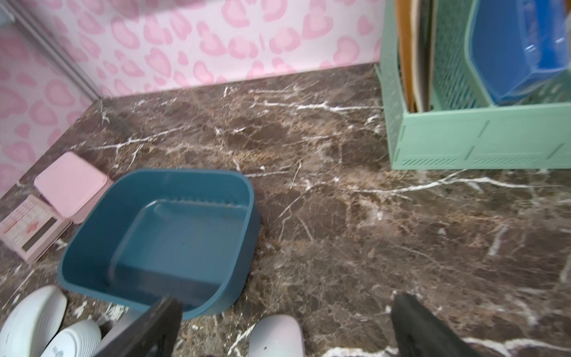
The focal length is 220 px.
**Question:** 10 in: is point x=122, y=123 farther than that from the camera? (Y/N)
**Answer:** Y.

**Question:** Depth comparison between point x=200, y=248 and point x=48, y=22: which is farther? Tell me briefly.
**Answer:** In this photo, of point x=200, y=248 and point x=48, y=22, the more distant one is point x=48, y=22.

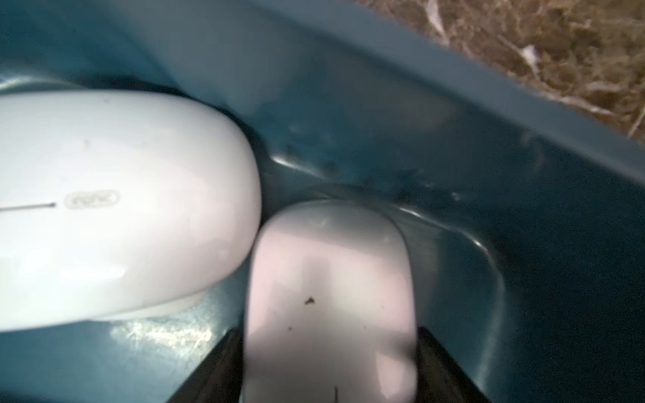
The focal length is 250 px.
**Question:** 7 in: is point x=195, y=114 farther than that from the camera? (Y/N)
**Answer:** N.

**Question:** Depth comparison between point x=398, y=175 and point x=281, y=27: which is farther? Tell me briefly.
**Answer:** In this photo, of point x=398, y=175 and point x=281, y=27, the more distant one is point x=398, y=175.

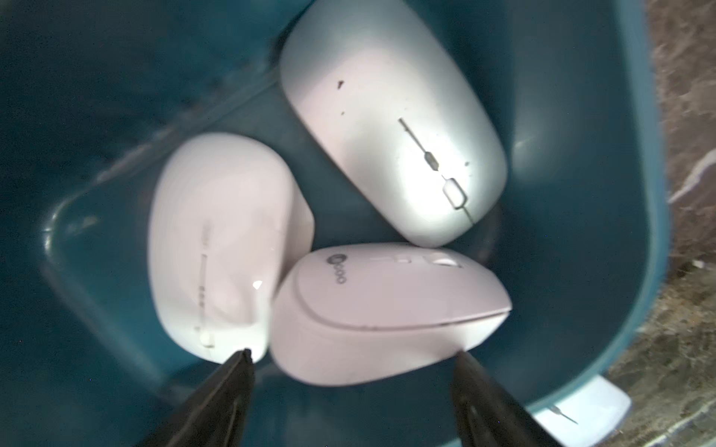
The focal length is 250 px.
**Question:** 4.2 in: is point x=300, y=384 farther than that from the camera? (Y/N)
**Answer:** Y.

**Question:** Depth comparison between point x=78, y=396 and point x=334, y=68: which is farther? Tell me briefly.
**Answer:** In this photo, of point x=78, y=396 and point x=334, y=68, the more distant one is point x=78, y=396.

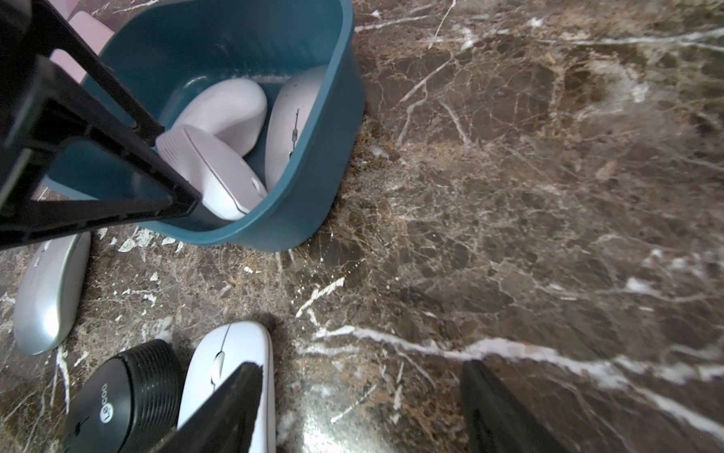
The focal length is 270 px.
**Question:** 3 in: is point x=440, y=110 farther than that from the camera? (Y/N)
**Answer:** Y.

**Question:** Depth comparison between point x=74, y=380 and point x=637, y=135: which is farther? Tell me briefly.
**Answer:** In this photo, of point x=74, y=380 and point x=637, y=135, the more distant one is point x=74, y=380.

